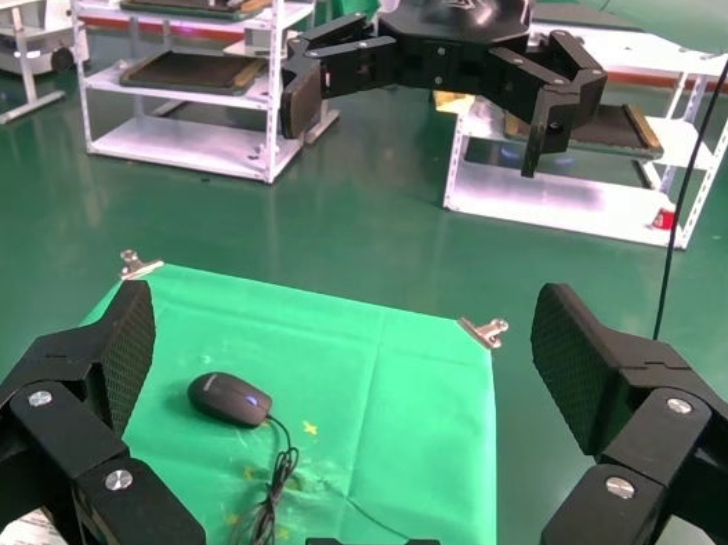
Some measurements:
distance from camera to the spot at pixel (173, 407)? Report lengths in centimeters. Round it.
It's about 72 cm away.
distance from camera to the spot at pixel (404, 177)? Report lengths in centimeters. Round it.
It's about 291 cm away.
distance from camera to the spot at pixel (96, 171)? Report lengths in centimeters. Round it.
It's about 268 cm away.
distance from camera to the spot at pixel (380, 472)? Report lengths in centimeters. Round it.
It's about 68 cm away.
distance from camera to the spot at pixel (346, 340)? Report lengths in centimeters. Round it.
It's about 86 cm away.
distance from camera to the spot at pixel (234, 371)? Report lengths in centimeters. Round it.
It's about 79 cm away.
